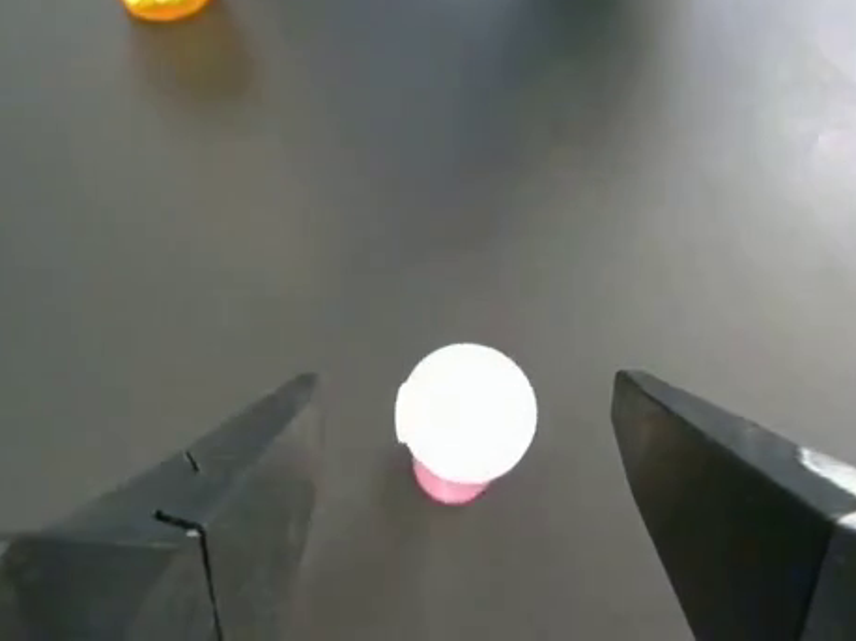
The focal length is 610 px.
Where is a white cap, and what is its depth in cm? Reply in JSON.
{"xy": [468, 417], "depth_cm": 11.7}
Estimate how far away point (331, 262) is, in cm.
20.7
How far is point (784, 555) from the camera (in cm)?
6.4
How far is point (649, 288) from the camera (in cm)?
20.3
